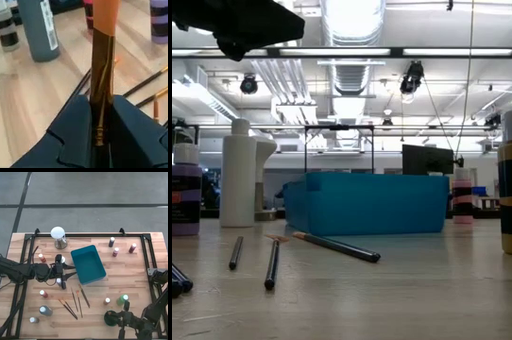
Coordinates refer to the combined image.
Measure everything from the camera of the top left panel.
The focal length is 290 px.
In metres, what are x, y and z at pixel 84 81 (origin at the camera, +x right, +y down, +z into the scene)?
(0.001, -0.004, 0.410)

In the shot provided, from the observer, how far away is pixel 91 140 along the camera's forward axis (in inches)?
3.36

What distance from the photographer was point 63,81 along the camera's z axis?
0.421 metres

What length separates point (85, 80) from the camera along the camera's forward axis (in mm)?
412

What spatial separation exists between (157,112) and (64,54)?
204mm

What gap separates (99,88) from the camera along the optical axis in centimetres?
9.7

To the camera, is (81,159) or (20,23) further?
(20,23)

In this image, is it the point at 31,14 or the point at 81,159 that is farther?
the point at 31,14

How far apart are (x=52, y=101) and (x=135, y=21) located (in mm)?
255

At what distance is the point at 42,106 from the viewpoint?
381 millimetres

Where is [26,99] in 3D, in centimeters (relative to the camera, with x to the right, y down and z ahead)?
(-7.9, 2.0, 39.7)

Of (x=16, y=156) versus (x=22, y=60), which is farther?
(x=22, y=60)

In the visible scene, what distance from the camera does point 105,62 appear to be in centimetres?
9.5

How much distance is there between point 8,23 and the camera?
498 mm

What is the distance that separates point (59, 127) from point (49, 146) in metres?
0.011

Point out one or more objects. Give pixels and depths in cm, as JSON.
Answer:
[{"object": "orange-bristled brush", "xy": [100, 81], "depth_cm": 9.6}]

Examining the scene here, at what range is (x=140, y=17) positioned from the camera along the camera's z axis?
1.845 feet

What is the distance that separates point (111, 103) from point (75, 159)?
0.038 metres
